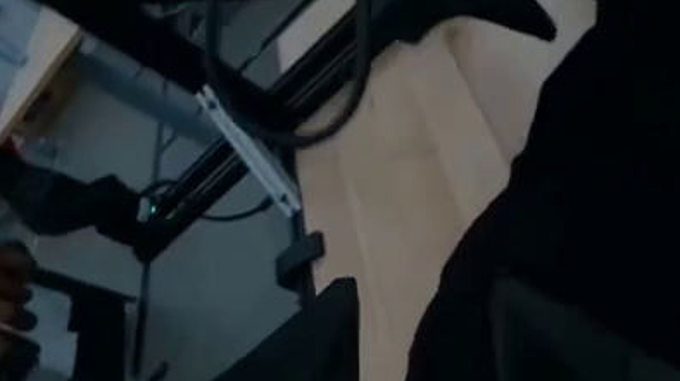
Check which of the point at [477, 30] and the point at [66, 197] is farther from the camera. the point at [66, 197]
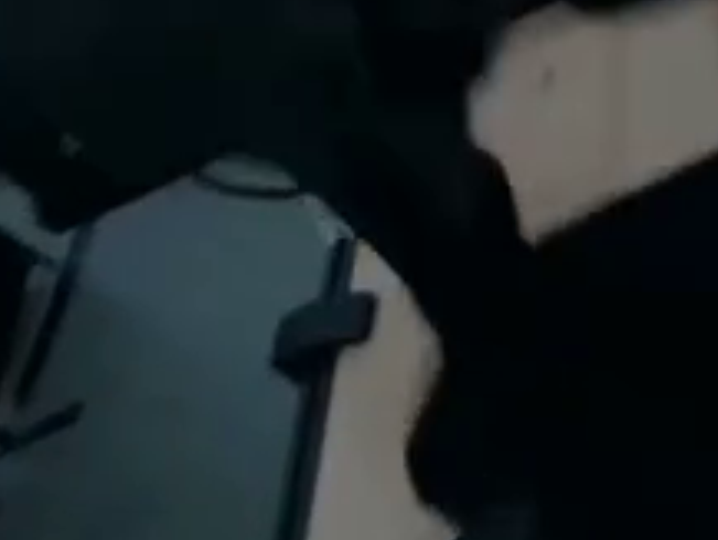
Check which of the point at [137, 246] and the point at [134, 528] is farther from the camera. the point at [137, 246]
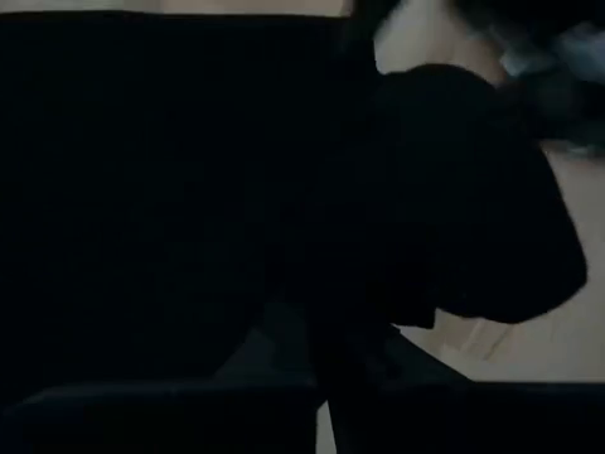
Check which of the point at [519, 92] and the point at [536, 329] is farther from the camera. the point at [536, 329]
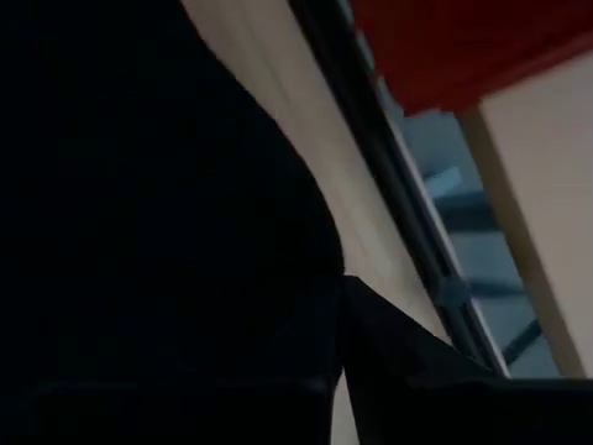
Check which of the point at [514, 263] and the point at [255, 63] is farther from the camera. the point at [514, 263]
